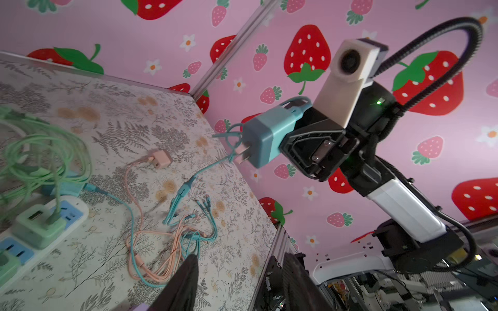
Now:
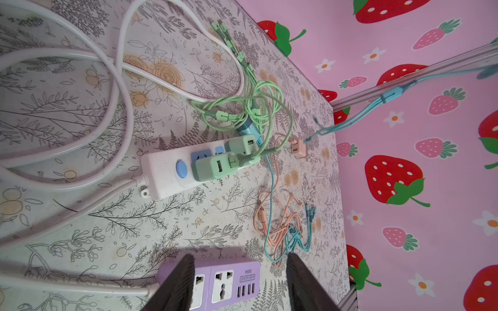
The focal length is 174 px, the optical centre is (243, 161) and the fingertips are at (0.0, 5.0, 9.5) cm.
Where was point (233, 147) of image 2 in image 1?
[18, 231]
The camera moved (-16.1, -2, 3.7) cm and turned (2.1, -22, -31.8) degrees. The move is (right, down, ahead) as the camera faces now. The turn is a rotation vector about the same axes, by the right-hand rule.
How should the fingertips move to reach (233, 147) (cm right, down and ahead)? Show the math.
Match in image 1: (18, 231)
Lens distortion: small
Without the rotation = (18, 231) rotated by (-2.1, 22, 31.8) degrees = (137, 139)
Shift in x = 137 - 233 = -96 px
Pixels from centre = 137 - 243 = -106 px
Depth = (focal length * move right - pixels from centre * move ahead) / shift = (174 * (-16.1) - (-106) * 3.7) / (-96) = (-2801.4 - (-392.2)) / (-96) = -2409.2 / (-96) = 25.1 cm
Right of the camera = (x - centre x) * depth / focal length = (233 - 243) * 25.1 / 174 = -1.4 cm
Down from the camera = (y - centre y) * depth / focal length = (147 - 161) * 25.1 / 174 = -2.0 cm
From the fingertips = (right, down, depth) - fingertips = (-1.4, -2.0, 25.1) - (0.0, 5.0, 9.5) = (-1.4, -7.0, 15.6) cm
Between the fingers? no
